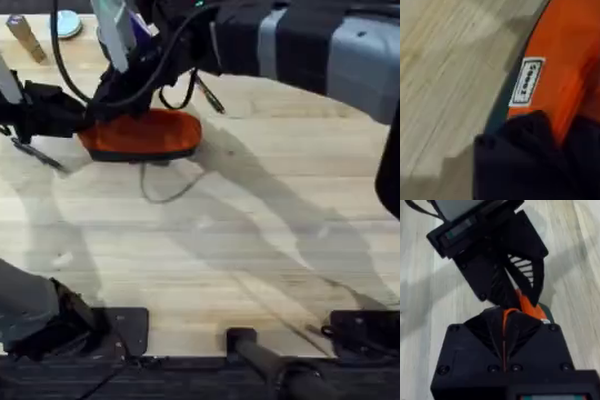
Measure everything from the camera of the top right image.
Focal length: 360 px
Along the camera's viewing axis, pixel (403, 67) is 27.6 cm out.
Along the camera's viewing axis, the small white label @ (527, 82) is 21.2 cm out.
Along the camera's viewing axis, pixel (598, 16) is 19.7 cm out.
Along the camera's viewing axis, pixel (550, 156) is 15.6 cm out.
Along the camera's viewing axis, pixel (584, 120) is 18.8 cm out.
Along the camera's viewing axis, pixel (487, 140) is 15.9 cm out.
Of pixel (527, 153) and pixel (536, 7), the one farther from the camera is pixel (536, 7).
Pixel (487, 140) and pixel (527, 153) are 1.8 cm apart.
